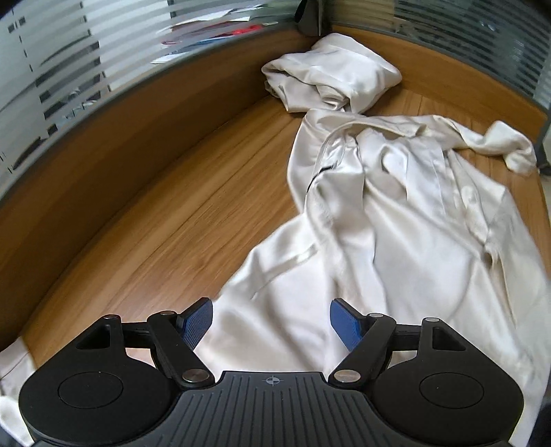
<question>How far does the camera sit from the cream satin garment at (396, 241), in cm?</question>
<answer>23.0 cm</answer>
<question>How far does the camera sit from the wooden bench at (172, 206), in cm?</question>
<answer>27.9 cm</answer>
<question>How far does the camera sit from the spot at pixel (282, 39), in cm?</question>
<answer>35.4 cm</answer>
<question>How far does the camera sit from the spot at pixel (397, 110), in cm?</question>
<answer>37.5 cm</answer>
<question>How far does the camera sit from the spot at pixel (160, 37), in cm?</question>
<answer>21.9 cm</answer>
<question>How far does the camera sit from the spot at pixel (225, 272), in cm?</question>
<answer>23.0 cm</answer>
